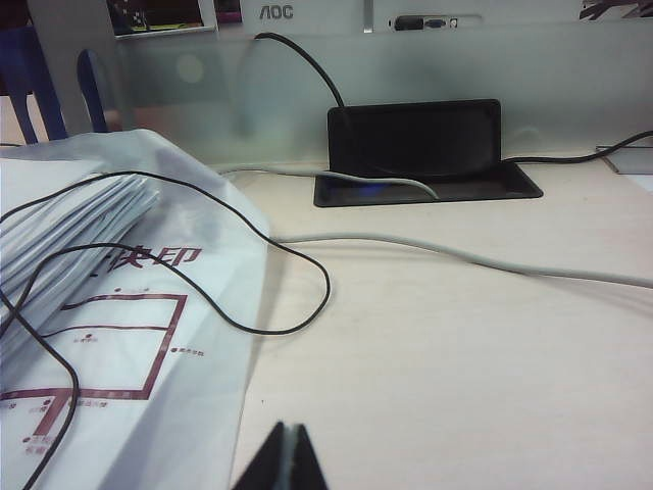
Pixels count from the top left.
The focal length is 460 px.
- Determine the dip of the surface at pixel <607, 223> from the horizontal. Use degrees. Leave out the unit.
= 0
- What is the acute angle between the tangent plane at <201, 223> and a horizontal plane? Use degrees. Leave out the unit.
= 16
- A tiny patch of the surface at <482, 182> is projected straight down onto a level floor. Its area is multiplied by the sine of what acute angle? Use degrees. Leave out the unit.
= 90
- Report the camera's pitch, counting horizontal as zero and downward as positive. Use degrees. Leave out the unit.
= 30
